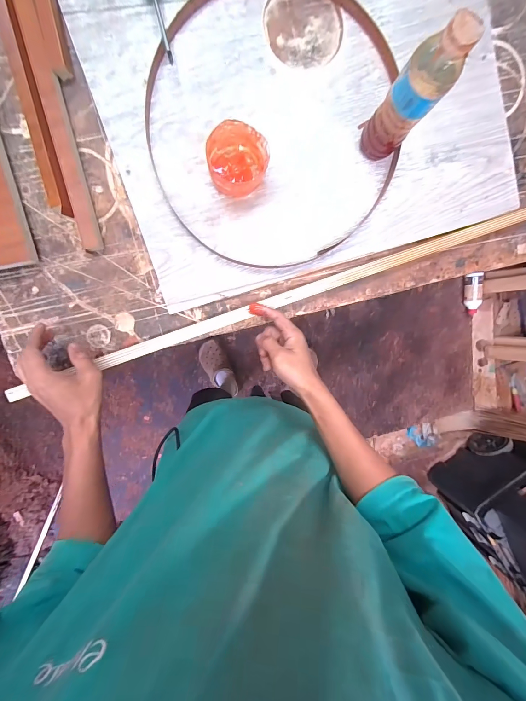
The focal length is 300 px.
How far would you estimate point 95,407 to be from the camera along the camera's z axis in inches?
15.54

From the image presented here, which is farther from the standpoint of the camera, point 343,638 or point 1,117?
point 1,117

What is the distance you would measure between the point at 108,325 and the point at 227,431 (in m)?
0.244

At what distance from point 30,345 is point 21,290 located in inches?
4.81

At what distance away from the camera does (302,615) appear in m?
0.210

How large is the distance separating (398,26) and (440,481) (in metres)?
1.669

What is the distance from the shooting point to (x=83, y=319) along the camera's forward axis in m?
0.456

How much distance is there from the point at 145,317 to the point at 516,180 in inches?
24.87

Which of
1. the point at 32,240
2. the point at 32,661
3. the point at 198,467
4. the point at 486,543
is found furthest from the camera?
the point at 486,543

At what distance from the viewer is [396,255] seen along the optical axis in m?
0.487

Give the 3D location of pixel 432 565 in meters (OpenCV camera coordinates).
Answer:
(0.171, 0.217, 0.300)

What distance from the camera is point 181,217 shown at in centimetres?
43.9

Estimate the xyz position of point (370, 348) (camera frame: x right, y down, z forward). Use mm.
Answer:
(494, -8, 1388)

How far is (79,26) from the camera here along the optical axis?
1.321 ft

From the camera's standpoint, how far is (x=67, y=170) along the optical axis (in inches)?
15.90

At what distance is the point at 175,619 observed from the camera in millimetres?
202

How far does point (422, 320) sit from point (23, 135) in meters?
1.442

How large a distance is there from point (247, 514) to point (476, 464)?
1.521 meters

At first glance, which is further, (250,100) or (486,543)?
(486,543)

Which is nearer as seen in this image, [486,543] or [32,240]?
[32,240]

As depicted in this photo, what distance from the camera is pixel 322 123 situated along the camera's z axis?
45.6 cm

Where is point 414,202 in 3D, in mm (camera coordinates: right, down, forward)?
(238, -233, 477)

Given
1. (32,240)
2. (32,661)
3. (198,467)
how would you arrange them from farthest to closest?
(32,240)
(198,467)
(32,661)
